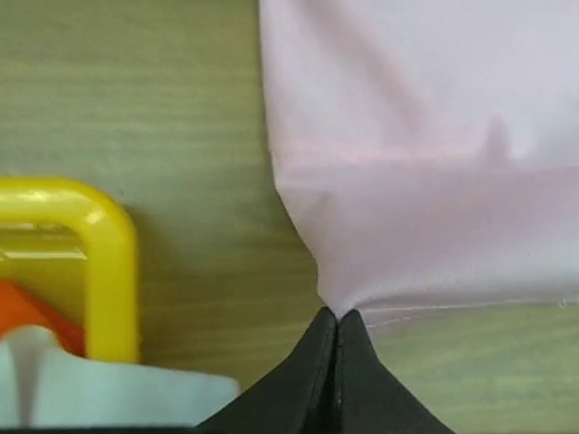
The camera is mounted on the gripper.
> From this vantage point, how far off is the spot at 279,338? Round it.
It's about 23 centimetres away.
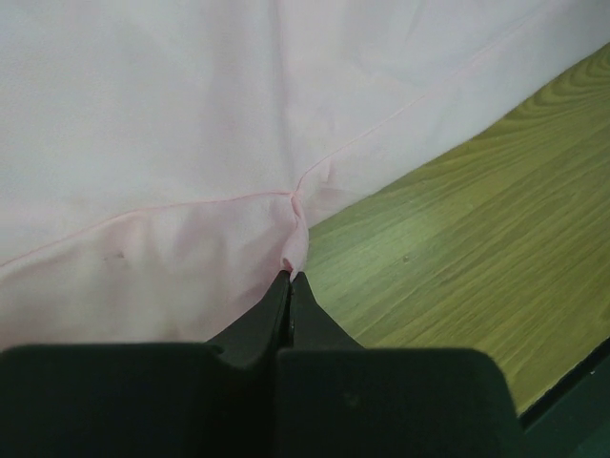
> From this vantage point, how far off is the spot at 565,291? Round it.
It's about 27 centimetres away.
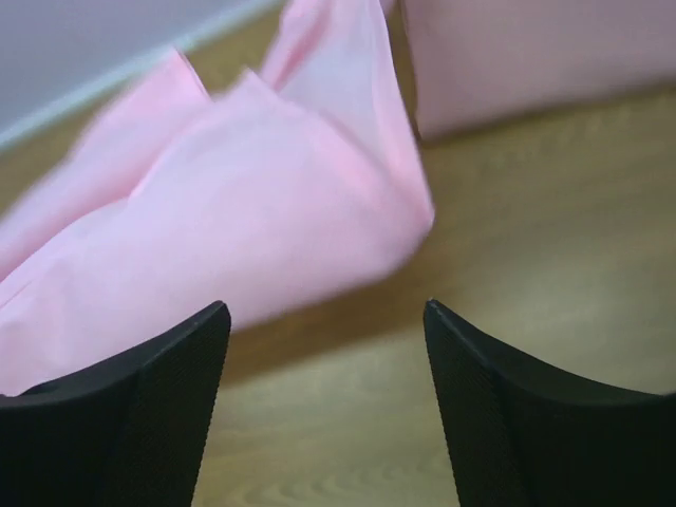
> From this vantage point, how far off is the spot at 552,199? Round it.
It's about 33 centimetres away.
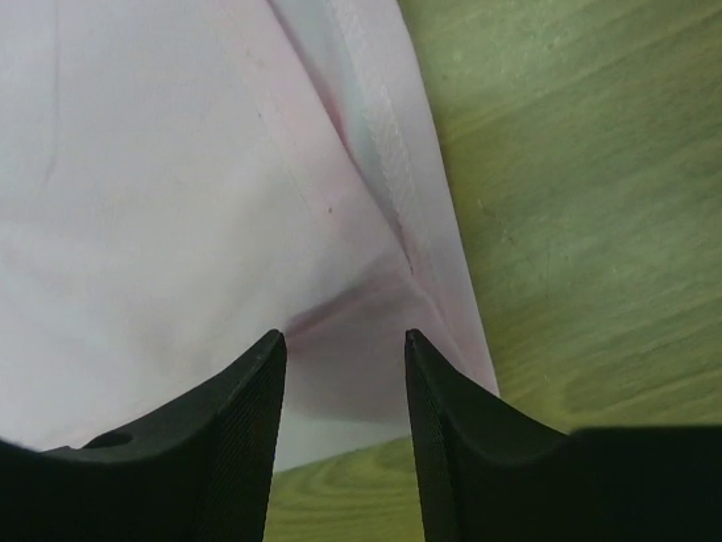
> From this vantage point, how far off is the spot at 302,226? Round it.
It's about 16 centimetres away.
